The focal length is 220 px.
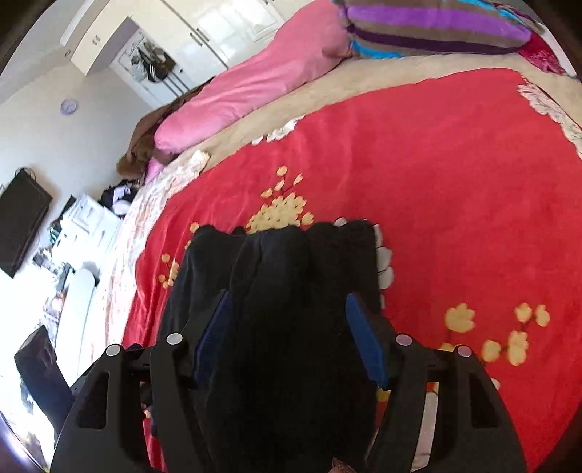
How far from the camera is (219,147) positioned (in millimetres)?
598

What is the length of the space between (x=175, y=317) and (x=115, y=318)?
0.44m

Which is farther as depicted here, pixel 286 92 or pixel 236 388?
pixel 286 92

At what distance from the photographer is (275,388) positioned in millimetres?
117

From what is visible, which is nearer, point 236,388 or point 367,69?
point 236,388

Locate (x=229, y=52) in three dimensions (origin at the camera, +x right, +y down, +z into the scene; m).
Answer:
(-0.629, -1.955, 1.667)

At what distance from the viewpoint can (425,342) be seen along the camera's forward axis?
0.403ft

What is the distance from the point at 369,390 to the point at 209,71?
274.4cm

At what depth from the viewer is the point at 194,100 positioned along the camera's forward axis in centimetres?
69.3

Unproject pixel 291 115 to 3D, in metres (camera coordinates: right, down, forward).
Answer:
(0.004, -0.278, 0.448)

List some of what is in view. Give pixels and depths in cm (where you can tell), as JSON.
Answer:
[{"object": "black garment", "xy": [291, 328], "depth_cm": 13.8}, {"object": "television", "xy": [22, 222]}]

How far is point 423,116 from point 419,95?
69 mm

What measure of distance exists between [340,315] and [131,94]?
3708 millimetres

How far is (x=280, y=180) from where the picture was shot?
0.31m

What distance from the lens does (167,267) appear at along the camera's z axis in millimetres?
358

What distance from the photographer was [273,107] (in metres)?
0.54

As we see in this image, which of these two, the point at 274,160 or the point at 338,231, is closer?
the point at 338,231

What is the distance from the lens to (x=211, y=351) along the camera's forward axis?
0.261ft
